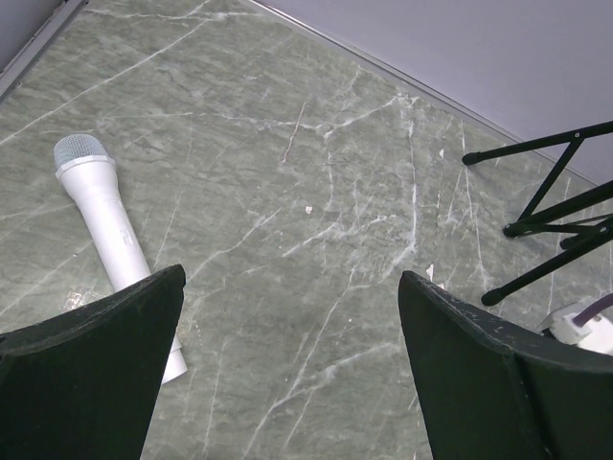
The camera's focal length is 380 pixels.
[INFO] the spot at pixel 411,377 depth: 0.416 metres
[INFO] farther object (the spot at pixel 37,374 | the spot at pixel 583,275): The spot at pixel 583,275
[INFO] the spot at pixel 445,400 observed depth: 0.098 metres
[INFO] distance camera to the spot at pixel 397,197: 0.503 metres
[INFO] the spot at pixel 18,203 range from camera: 0.336 metres
